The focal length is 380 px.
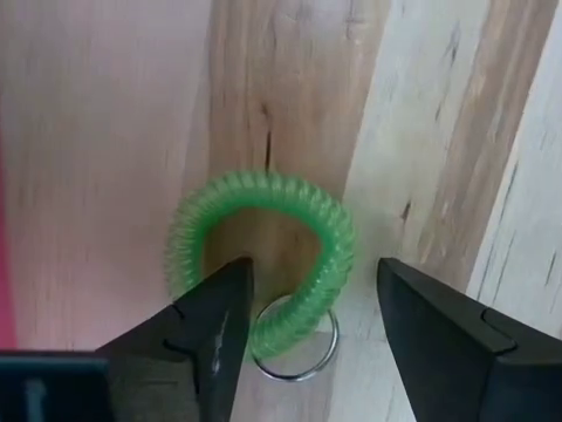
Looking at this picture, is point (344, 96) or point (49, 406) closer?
point (49, 406)

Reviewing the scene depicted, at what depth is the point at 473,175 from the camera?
0.309 feet

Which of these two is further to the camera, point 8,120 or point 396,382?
point 396,382

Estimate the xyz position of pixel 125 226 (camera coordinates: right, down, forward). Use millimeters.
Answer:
(-37, 4, 91)

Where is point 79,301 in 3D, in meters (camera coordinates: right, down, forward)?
(-0.051, 0.023, 0.095)

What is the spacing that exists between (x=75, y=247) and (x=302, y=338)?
6.0 cm

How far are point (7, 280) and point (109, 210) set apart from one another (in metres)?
0.032

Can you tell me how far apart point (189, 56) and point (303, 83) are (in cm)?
2.6

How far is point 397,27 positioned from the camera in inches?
3.35

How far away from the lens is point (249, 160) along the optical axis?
89 millimetres

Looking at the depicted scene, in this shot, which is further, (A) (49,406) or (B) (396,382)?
(B) (396,382)

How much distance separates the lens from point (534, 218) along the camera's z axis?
0.098m

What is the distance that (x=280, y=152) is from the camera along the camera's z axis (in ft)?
0.292

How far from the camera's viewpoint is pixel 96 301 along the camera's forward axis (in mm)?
95

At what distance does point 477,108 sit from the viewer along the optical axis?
0.297 ft

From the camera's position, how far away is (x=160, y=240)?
0.092 meters

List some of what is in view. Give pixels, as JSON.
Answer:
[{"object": "green coiled ring", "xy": [260, 276]}]
